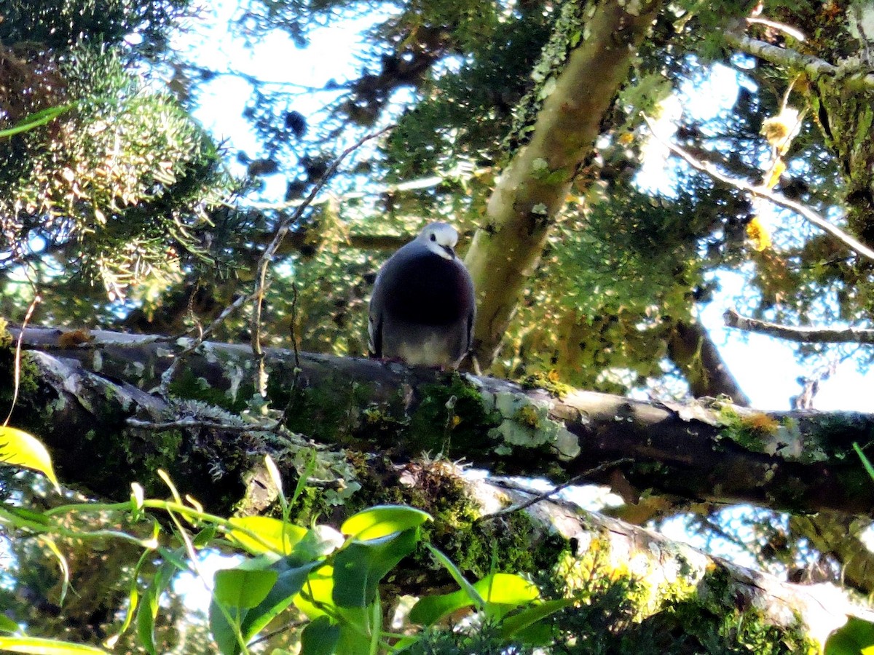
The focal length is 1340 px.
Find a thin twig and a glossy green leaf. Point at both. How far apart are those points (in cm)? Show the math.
Thin twig: pixel (274, 248), depth ≈ 130.1 cm
Glossy green leaf: pixel (485, 589), depth ≈ 121.6 cm
Gap across the image ≈ 37.4 cm
Depth gap = 130.1 - 121.6 = 8.5 cm
Straight-line distance = √(gap across the image² + depth gap²) = √(37.4² + 8.5²) = 38.4 cm
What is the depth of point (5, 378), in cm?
133.8
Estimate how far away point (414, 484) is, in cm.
152.6
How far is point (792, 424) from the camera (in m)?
1.933
